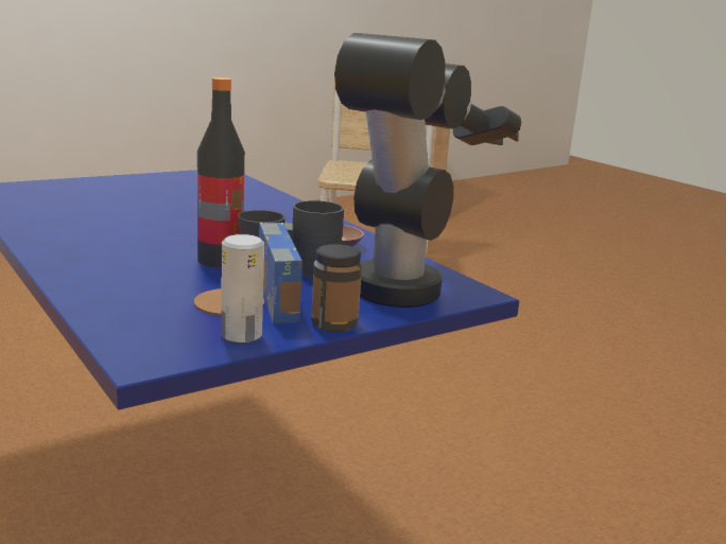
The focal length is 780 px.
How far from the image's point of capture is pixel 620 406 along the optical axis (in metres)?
2.300

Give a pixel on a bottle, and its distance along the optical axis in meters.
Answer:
(219, 178), 1.233 meters

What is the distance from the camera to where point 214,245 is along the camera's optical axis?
127.0cm

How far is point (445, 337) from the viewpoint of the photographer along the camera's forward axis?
270.0 centimetres

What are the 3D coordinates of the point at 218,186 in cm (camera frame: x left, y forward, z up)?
(23.0, 123.7, 13.7)

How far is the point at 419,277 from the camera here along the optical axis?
3.917 ft

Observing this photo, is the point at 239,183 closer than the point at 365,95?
No

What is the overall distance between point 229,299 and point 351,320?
0.174 meters

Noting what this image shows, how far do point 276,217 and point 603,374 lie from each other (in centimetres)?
157.4

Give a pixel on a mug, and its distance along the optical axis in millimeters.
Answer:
(315, 229), 1235 millimeters

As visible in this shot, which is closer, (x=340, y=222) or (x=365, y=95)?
(x=365, y=95)

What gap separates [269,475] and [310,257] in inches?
31.61

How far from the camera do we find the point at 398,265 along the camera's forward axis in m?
1.170

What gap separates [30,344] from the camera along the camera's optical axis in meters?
2.444

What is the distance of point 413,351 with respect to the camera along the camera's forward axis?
2575mm

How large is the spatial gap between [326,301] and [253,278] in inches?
4.51

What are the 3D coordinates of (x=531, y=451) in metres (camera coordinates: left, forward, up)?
(-0.440, 2.034, -0.469)

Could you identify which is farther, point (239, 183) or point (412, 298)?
point (239, 183)

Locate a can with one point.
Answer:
(242, 288)

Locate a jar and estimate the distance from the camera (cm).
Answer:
[336,287], 103.4 cm

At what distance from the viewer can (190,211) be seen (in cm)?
159.8
